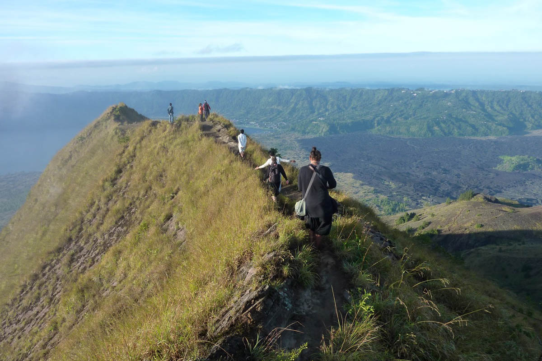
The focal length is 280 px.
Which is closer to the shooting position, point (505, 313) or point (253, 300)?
point (253, 300)

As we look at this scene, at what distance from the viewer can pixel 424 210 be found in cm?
7544

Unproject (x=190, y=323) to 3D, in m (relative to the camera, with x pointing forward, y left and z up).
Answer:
(3.82, 1.12, -1.98)

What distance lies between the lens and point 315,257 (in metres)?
5.46

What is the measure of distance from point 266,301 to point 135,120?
3344 cm

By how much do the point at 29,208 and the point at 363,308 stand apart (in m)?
29.6

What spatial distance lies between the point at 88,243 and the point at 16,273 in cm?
543

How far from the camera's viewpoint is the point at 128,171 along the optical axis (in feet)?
56.9

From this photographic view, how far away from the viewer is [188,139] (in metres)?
16.9

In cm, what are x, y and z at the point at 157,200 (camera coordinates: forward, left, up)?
(1304, 537, -93)

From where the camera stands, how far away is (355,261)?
5.57 meters

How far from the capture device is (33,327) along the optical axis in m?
10.5

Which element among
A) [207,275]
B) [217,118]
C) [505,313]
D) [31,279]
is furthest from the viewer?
[217,118]

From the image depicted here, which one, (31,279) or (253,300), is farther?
(31,279)

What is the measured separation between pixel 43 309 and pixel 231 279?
37.1 feet

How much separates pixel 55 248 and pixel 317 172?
50.6ft

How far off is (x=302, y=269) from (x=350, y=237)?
2.01 meters

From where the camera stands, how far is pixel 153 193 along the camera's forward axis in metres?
13.9

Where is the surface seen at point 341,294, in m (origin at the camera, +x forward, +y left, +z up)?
(4.82, -1.23, -2.00)

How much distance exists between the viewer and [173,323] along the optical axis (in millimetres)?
3770

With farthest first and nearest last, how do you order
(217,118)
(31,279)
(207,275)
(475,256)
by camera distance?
(475,256) → (217,118) → (31,279) → (207,275)

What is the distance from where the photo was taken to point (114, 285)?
952 cm
